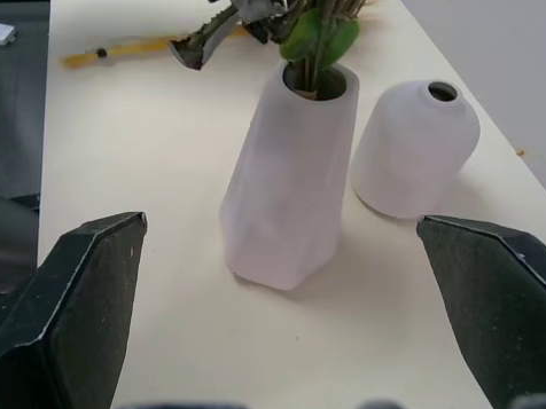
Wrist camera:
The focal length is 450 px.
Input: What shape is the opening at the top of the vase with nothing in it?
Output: Round
Input: Could you check which is nearer to the camera, pixel (57,30) or the shorter vase at (414,149)? Answer in a sentence.
Output: In the depth comparison of pixel (57,30) and the shorter vase at (414,149), the closer one is the shorter vase at (414,149).
Input: how far pixel (67,343) from the shorter vase at (414,149)
[inches] Answer in a sentence.
Output: Between pixel (67,343) and the shorter vase at (414,149), the distance is 10.4 in.
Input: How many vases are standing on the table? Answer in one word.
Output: Two
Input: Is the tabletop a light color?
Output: Yes, it is.
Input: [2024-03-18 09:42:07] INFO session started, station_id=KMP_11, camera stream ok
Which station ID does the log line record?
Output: The log line records the station ID KMP_11.
Input: Is it pixel (246,243) or pixel (67,343) that's farther from the camera? Answer in a sentence.
Output: In terms of distance to the camera, between pixel (246,243) and pixel (67,343) the larger belongs to pixel (246,243).
